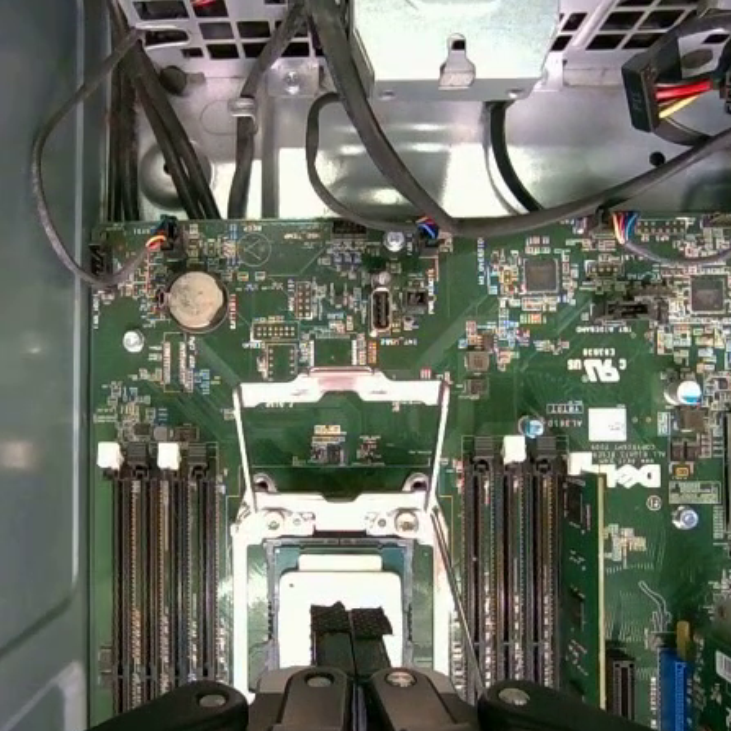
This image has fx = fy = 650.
What's the actual width across the round silver battery at (195, 300)? Reply in plain English.

Somewhere near 2.1 cm.

depth from camera for the round silver battery at (195, 300)
Reply in plain English.

Around 22.8 cm.

Report the depth value at the green board at (324, 308). Reply in plain English.

The depth is 23.2 cm.

